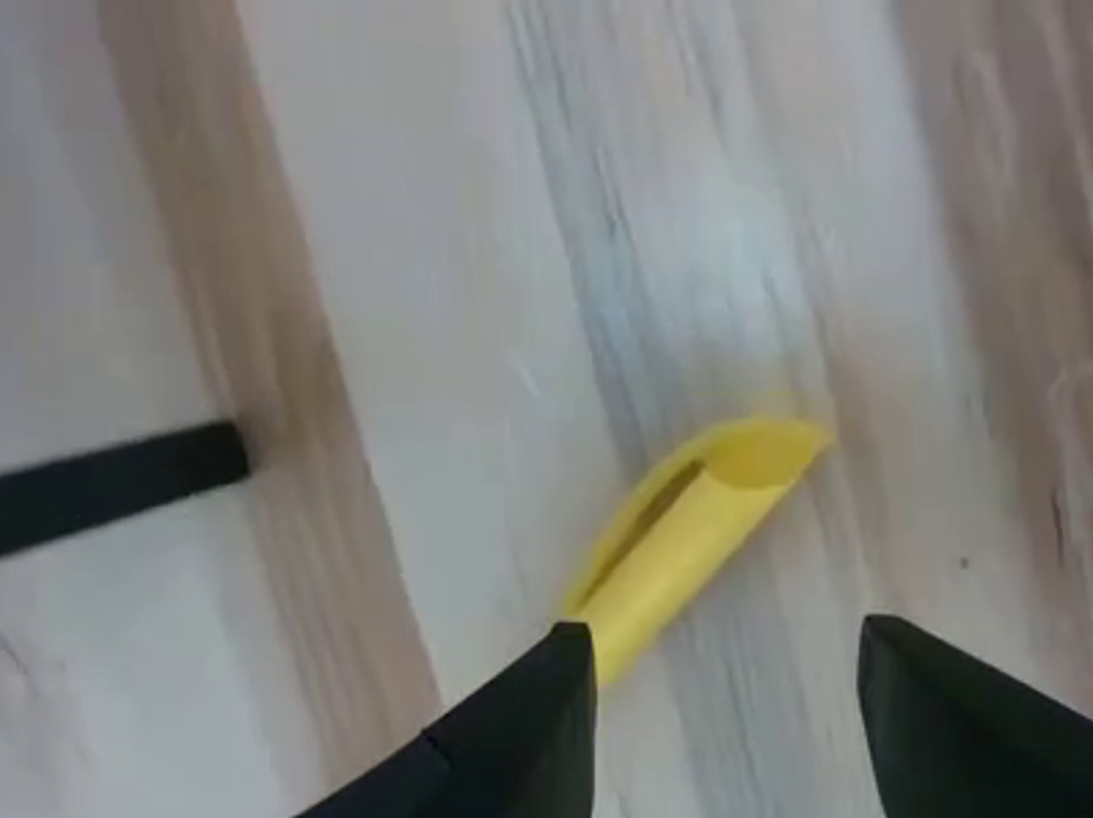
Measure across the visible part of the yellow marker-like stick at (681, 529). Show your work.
Real span ~ 1.8 cm
Edge pixels: (638, 489), (719, 563)
Span in the image = sqrt((719 - 638)**2 + (563 - 489)**2) = 110 px
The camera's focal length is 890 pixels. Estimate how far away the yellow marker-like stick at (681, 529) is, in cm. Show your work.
Depth = focal length * real span / span in the image = 890 * 1.8 / 110 = 14.6 cm
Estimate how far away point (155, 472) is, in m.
0.144
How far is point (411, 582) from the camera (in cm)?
16.2
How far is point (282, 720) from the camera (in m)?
0.178
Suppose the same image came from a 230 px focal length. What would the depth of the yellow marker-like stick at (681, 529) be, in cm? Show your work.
Depth = focal length * real span / span in the image = 230 * 1.8 / 110 = 3.8 cm
